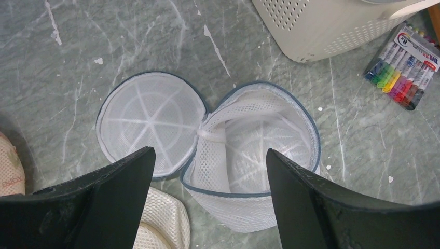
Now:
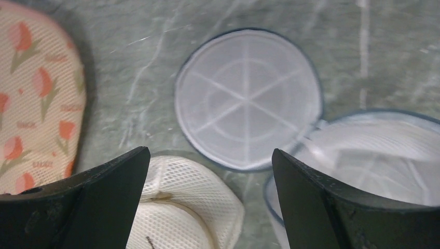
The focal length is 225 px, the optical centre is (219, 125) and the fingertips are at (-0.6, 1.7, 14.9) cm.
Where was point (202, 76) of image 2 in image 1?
[113, 119]
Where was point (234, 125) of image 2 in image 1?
[148, 143]
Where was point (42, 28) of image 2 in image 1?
out of view
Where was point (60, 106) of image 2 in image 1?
[2, 183]
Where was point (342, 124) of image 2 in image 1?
[218, 110]
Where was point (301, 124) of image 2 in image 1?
[197, 123]
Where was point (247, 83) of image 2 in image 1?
[146, 110]
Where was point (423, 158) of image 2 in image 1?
[277, 109]
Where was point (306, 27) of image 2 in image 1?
[177, 60]
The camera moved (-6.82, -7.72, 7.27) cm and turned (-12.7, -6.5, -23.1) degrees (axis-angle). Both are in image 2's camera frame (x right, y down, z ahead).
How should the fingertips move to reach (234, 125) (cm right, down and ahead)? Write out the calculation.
Match in image 1: (148, 143)
Lens distortion: small
Corrected for the turn = (148, 143) rotated by (12.7, 6.5, 23.1) degrees = (182, 70)
Parallax in y = 70 - 125 = -55 px
Pixels from centre = 70 - 125 = -55 px
Depth = (focal length * move down - pixels from centre * move ahead) / parallax = (225 * (-7.72) - (-55) * 7.27) / (-55) = (-1737 - (-399.85)) / (-55) = -1337.15 / (-55) = 24.3 cm
Right of the camera = (x - centre x) * depth / focal length = (234 - 219) * 24.3 / 225 = 1.6 cm
Down from the camera = (y - centre y) * depth / focal length = (125 - 125) * 24.3 / 225 = 0.0 cm
From the fingertips = (right, down, depth) - fingertips = (1.6, 0.0, 24.3) - (-0.6, 1.7, 14.9) = (2.2, -1.7, 9.4) cm
Between the fingers? no
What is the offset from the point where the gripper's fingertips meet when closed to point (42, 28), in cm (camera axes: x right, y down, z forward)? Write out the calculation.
Match in image 1: out of view, so can't triangulate
Depth: about 21.7 cm
Right of the camera: about -17.4 cm
Down from the camera: about -9.5 cm
From the fingertips = (right, down, depth) - fingertips = (-17.4, -9.5, 21.7) - (-0.6, 1.7, 14.9) = (-16.8, -11.2, 6.8) cm
Between the fingers? no
